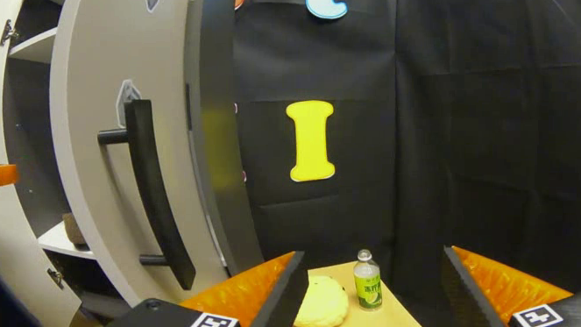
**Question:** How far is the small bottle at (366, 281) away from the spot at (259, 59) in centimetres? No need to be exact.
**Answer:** 86

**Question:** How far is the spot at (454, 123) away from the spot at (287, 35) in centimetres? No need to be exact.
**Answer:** 69

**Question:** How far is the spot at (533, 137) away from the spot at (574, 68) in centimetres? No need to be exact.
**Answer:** 23

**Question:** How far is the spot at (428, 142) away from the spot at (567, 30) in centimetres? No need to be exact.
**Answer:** 65

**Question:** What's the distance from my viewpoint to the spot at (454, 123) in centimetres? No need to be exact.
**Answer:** 77

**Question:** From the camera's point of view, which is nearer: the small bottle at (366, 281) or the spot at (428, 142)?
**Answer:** small bottle at (366, 281)

